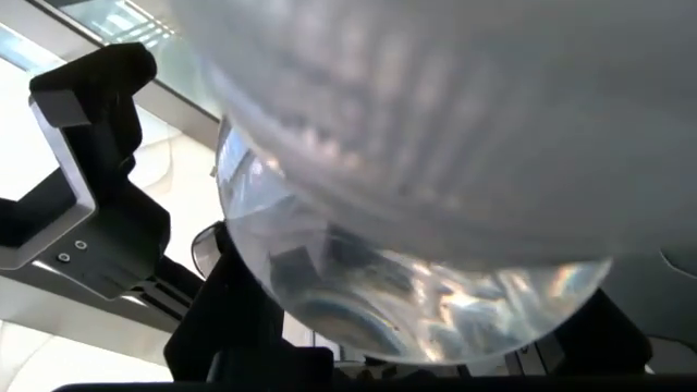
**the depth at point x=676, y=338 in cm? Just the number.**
90

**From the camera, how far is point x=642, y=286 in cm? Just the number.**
101

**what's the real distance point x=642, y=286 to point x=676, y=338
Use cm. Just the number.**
15

